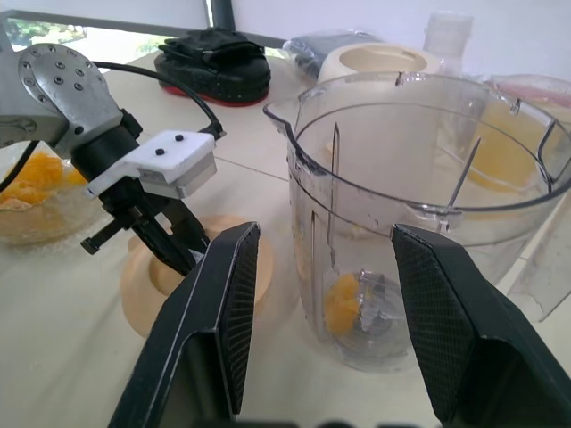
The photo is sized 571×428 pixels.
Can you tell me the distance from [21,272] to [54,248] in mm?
34

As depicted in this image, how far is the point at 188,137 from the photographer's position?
222mm

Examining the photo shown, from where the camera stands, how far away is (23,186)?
0.361 meters

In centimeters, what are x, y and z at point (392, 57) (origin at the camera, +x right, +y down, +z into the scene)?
(10.7, -15.6, 34.7)

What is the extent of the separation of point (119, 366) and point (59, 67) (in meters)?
0.208

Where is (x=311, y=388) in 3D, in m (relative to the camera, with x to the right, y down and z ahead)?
(0.019, 0.120, 0.240)

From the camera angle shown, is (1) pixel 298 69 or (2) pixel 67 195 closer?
(2) pixel 67 195

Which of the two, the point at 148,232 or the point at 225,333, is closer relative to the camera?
the point at 225,333

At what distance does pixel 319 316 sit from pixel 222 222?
14.0 cm

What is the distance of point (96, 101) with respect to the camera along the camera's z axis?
0.231m

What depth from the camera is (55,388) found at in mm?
238

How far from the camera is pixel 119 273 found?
31.2 cm

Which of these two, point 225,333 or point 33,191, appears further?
point 33,191

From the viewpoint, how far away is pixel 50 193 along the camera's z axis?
0.363 meters

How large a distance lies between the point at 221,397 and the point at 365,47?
0.365 m

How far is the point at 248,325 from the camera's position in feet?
0.261

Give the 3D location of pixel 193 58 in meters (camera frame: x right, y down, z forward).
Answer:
(-0.150, -0.256, 0.570)

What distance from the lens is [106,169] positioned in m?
0.220

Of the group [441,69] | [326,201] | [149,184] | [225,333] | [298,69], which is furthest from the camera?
[298,69]

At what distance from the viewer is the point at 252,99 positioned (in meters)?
0.595

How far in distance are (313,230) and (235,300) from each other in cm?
10.5

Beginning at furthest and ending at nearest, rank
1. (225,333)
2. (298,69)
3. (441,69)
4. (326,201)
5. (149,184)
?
1. (298,69)
2. (441,69)
3. (149,184)
4. (326,201)
5. (225,333)

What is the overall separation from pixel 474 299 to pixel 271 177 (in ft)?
1.211
